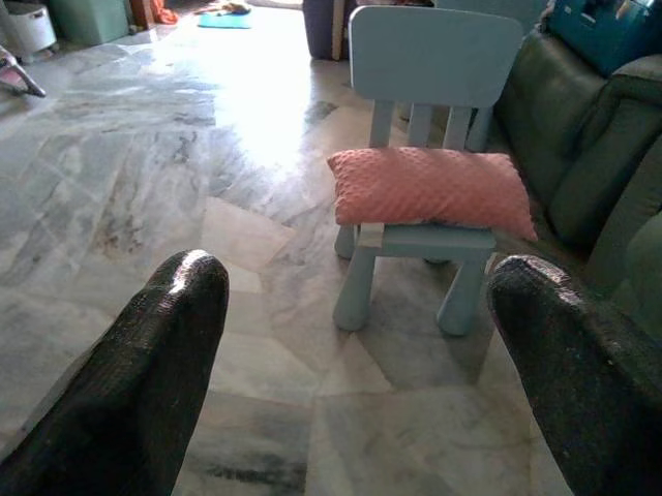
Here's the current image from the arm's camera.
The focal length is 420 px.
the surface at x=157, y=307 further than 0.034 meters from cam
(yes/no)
yes
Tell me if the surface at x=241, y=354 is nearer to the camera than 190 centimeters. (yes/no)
yes
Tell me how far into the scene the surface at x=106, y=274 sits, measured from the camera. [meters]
1.142 meters
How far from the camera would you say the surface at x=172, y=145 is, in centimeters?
164.5 centimeters
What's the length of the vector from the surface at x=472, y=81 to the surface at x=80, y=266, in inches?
44.3 inches
